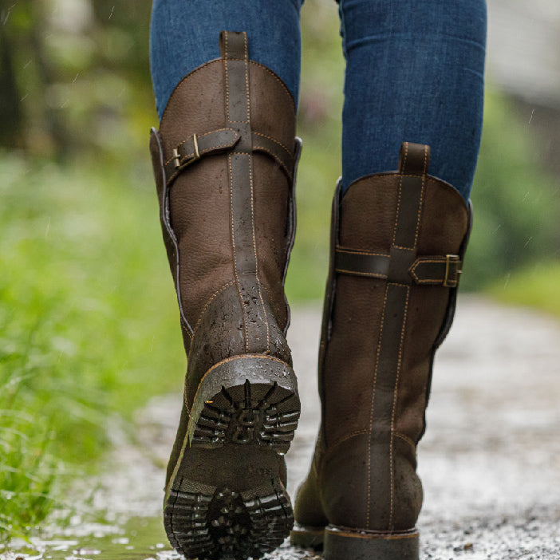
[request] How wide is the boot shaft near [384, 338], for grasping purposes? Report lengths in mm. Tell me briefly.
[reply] The real width of the boot shaft near [384, 338] is roughly 94 millimeters.
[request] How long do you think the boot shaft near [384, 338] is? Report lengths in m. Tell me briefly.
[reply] Taking its longest dimension, the boot shaft near [384, 338] measures about 0.310 meters.
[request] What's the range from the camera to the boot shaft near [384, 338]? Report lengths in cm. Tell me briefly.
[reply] The boot shaft near [384, 338] lies at roughly 122.2 centimeters from the camera.
